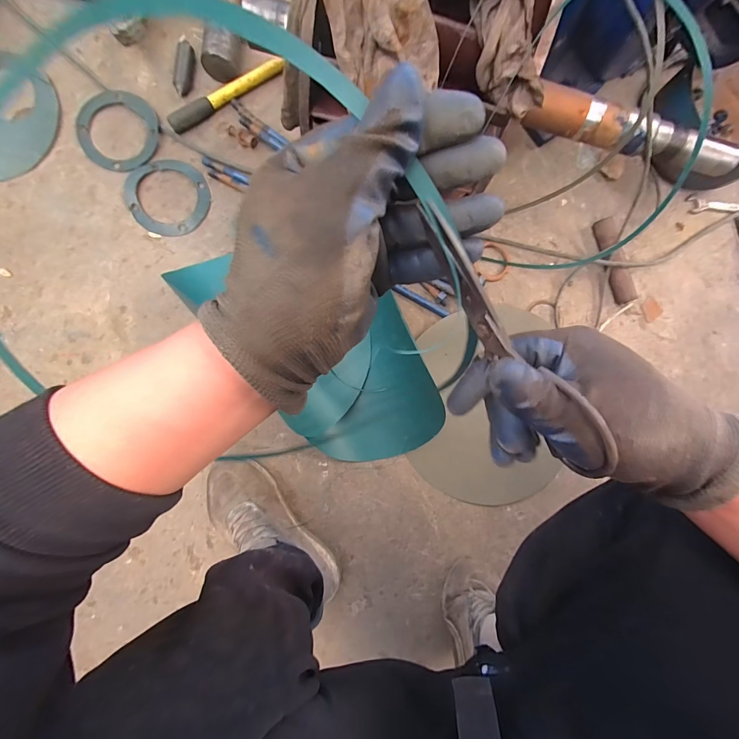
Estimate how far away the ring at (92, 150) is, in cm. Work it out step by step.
Endpoints: (75, 130), (160, 130)
Actual span ≈ 16.3 cm
Span in the image = 160 - 75 = 85 px
Focal length ≈ 350 px
Depth = focal length × actual span / span in the image = 350 × 16.3 / 85 = 67.1 cm
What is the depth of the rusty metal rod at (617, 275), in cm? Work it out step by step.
Endpoints: (601, 218), (628, 303)
Actual span ≈ 18.6 cm
Span in the image = √((628 - 601)² + (303 - 218)²) = 89 px
Depth = focal length × actual span / span in the image = 350 × 18.6 / 89 = 73.1 cm
